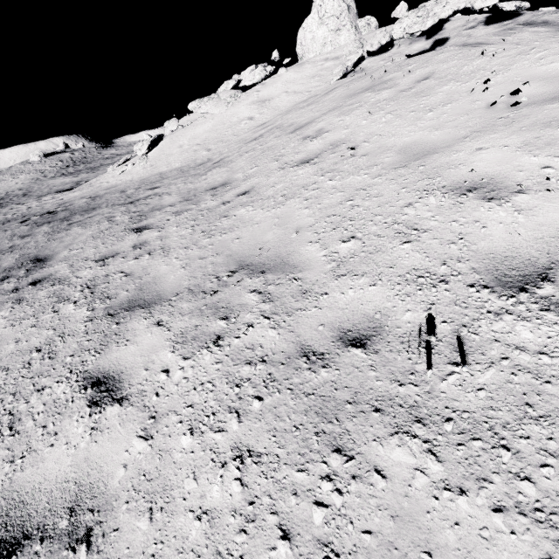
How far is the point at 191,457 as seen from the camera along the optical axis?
6.22 feet

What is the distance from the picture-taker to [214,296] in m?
3.13

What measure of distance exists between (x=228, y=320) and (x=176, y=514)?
4.91 ft

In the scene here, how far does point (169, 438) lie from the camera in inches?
80.0

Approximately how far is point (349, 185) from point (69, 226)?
27.5ft

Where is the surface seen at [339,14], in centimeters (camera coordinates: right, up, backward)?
(272, 1206, -1271)

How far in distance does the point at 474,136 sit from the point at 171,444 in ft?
15.4

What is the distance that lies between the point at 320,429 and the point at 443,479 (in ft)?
2.31

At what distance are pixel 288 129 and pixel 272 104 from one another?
18.5ft

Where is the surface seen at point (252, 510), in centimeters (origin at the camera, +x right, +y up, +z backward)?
(-15, -132, -160)

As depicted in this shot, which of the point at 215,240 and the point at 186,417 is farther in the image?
the point at 215,240

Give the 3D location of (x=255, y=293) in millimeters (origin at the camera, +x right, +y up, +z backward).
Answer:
(-255, -153, -2965)

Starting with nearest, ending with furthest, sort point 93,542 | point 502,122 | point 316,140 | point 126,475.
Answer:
point 93,542 < point 126,475 < point 502,122 < point 316,140

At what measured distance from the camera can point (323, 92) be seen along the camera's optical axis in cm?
951

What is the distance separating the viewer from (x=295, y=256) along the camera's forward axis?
3.17 m

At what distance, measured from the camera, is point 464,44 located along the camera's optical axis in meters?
6.42

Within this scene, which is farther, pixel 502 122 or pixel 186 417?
pixel 502 122

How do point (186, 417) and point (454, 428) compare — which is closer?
point (454, 428)

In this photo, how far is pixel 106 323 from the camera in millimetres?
3311

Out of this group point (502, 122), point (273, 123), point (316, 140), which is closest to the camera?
point (502, 122)

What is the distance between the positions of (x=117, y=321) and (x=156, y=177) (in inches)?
367

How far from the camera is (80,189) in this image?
1752 centimetres

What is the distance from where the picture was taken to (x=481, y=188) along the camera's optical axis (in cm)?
289
